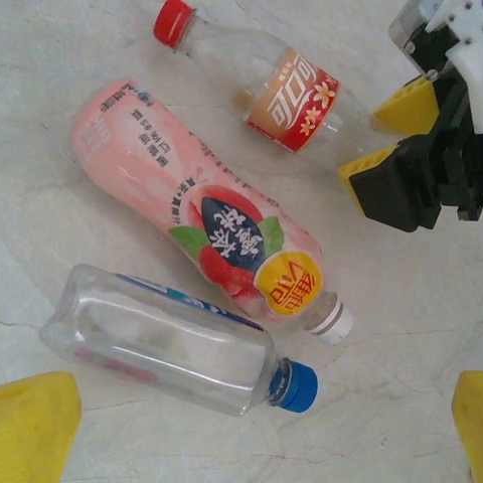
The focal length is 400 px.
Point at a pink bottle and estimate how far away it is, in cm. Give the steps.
Location: (198, 226)
Opposite edges: (84, 105), (347, 333)
Size in the image = √((347 - 84)² + (333 - 105)²) = 348 px
Physical size ≈ 20.4 cm
Distance = focal length · physical size / size in the image = 400 · 20.4 / 348 = 23.4 cm
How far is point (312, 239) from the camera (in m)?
0.247
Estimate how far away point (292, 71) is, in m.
0.261
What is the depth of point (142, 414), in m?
0.245
